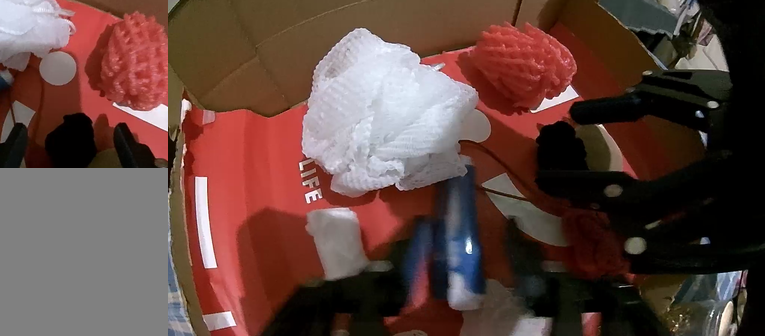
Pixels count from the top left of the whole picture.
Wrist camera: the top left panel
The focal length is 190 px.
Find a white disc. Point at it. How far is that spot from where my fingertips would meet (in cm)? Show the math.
Where the fingertips would meet: at (71, 130), depth ≈ 12.9 cm
White disc: at (58, 68), depth ≈ 16.2 cm
Ahead = object depth − fingertip depth = 16.2 − 12.9 = 3.3 cm
Right of the fingertips ≈ -1.1 cm
Down from the fingertips ≈ -4.5 cm
Distance = √(ahead² + right² + down²) = √(3.3² + (-1.1)² + (-4.5)²) = 5.7 cm
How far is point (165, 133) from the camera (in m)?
0.140
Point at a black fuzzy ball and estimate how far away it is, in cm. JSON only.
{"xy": [71, 150], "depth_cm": 11.3}
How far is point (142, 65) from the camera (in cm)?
10.1
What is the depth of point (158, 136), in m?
0.140
